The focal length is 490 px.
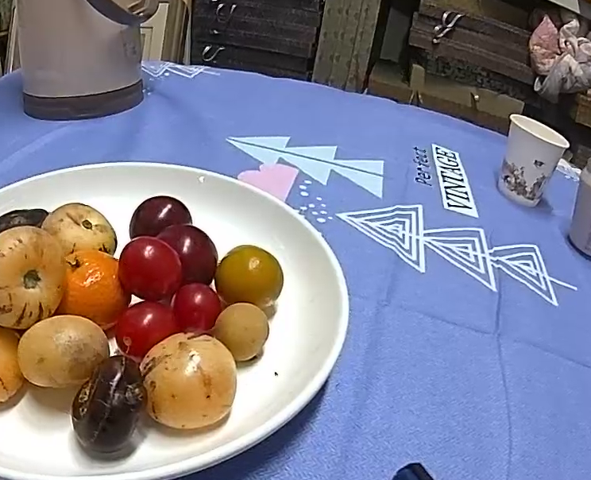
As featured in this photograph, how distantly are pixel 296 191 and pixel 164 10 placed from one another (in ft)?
3.800

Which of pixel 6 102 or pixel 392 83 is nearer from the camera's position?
pixel 6 102

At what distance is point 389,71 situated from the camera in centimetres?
154.0

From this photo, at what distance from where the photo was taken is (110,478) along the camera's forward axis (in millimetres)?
145

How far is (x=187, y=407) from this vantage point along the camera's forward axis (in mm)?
185

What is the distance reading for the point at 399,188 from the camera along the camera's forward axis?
468mm

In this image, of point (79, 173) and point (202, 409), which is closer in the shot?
point (202, 409)

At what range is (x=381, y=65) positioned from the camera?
1.602m

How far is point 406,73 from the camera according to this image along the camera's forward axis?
4.846 feet

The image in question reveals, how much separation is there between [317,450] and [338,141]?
15.36 inches

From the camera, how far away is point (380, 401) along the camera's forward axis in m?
0.246

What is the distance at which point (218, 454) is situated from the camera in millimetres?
162

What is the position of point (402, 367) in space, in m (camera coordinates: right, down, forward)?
(0.063, 0.070, 0.269)

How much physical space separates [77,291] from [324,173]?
11.54 inches

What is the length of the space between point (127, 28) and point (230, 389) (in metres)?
0.475

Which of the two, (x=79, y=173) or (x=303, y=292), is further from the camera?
(x=79, y=173)

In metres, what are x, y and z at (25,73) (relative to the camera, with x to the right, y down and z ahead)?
(-0.315, -0.222, 0.514)
